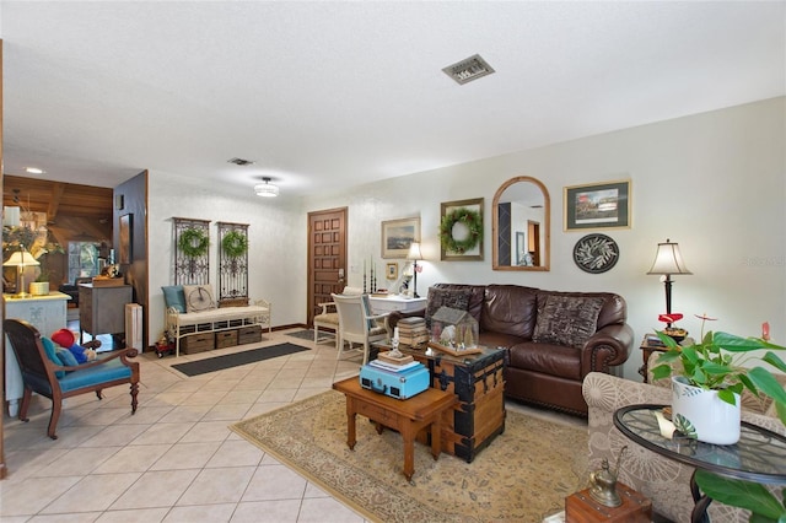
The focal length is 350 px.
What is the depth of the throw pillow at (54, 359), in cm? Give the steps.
Endpoints: (44, 336), (63, 378)
Real span ≈ 34.3 cm
Span in the image = sqrt((63 - 44)^2 + (378 - 336)^2) = 46 px
Depth = focal length * real span / span in the image = 350 * 34.3 / 46 = 261.0 cm
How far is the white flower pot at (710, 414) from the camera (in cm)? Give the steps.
Endpoints: (672, 410), (740, 410)
Real span ≈ 21.8 cm
Span in the image = 740 - 672 = 68 px
Depth = focal length * real span / span in the image = 350 * 21.8 / 68 = 112.2 cm
